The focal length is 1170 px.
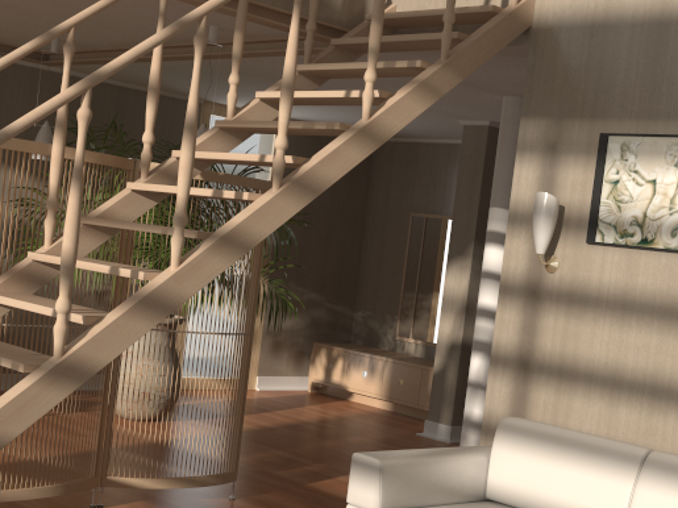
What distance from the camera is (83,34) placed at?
7.57m

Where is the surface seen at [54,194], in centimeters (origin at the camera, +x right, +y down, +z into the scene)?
(-117, -25, 497)

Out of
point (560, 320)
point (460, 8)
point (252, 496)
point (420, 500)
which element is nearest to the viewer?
point (420, 500)

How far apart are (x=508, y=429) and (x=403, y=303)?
228 inches

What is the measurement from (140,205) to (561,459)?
7.02 ft

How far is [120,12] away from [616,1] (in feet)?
9.25

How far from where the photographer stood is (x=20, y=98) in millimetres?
8713

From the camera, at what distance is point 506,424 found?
15.8ft

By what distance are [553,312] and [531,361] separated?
0.25 meters

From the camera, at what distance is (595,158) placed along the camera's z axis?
5.12m

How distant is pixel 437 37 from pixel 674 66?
108cm

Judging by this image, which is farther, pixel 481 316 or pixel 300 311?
pixel 300 311

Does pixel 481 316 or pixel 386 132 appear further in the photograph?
pixel 481 316

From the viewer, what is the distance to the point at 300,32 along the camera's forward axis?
595cm

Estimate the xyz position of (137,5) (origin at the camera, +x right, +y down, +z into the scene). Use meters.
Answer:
(-1.05, -1.30, 6.29)

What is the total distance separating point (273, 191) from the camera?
4565 mm

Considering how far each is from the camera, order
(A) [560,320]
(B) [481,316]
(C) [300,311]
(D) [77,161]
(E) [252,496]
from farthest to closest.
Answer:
1. (C) [300,311]
2. (B) [481,316]
3. (E) [252,496]
4. (A) [560,320]
5. (D) [77,161]

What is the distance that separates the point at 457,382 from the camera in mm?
8629

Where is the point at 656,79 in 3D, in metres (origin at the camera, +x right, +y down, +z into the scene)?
(1.35, -0.74, 4.92)

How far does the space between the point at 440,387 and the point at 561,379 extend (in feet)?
11.9

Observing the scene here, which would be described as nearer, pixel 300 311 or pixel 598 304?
pixel 598 304

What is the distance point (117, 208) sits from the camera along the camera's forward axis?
203 inches

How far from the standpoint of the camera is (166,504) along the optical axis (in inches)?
227
